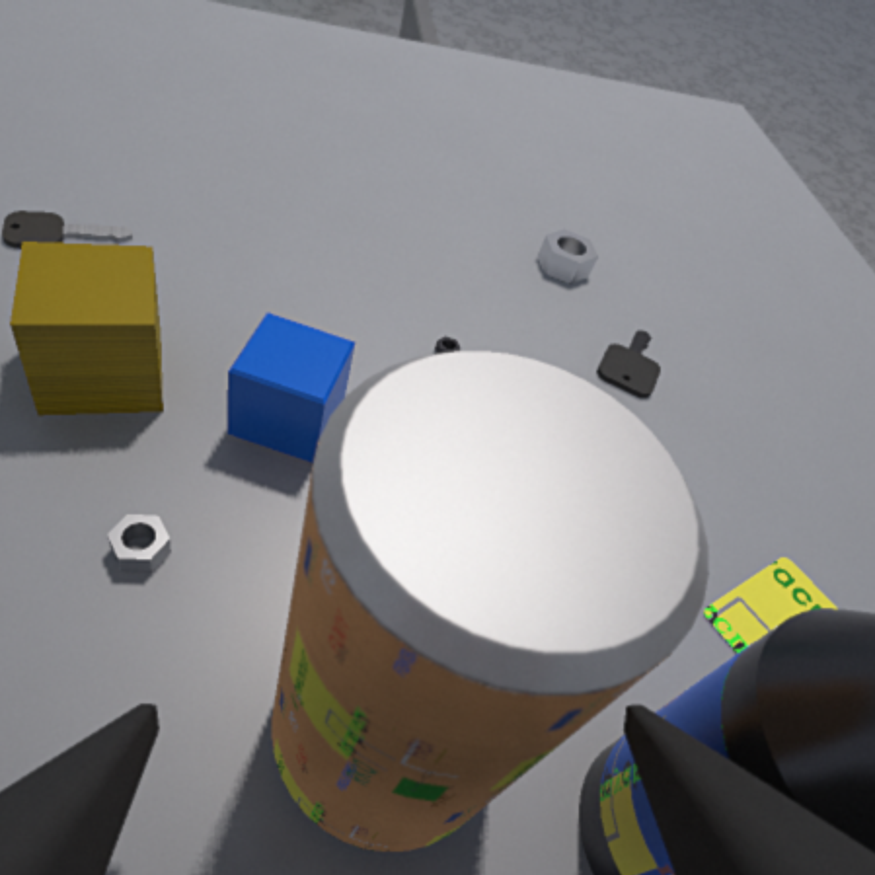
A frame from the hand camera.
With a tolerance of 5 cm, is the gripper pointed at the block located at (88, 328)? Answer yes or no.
no
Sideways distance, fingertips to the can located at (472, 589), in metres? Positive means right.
0.011
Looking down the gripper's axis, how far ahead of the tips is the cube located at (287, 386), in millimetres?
101
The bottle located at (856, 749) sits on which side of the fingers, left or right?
right
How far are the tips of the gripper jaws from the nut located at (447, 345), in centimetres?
19.4
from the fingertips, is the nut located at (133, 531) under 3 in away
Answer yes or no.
no
